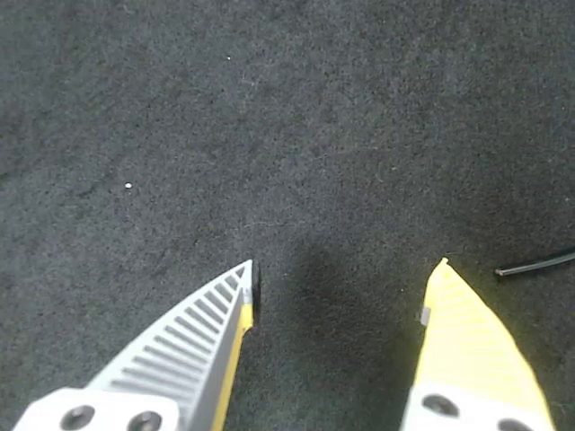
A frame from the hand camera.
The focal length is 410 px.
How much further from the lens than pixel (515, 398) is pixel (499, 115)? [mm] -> Roughly 87mm.
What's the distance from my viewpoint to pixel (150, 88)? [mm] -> Roughly 159mm.
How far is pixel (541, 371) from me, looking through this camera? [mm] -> Roughly 160mm.
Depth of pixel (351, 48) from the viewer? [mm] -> Roughly 162mm.
